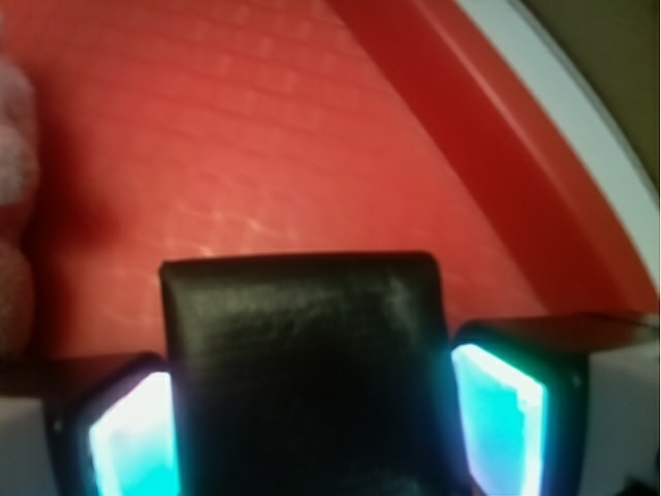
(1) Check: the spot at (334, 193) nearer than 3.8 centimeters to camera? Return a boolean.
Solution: False
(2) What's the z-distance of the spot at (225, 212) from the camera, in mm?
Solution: The camera is 72 millimeters from the spot at (225, 212).
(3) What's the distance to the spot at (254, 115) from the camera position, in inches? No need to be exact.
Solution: Roughly 3 inches.
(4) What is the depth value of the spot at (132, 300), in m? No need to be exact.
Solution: The camera is 0.07 meters from the spot at (132, 300).
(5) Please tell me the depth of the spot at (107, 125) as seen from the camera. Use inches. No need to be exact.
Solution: I'd say 3 inches.
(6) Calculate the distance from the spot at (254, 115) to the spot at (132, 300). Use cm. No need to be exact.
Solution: The distance is about 5 centimeters.
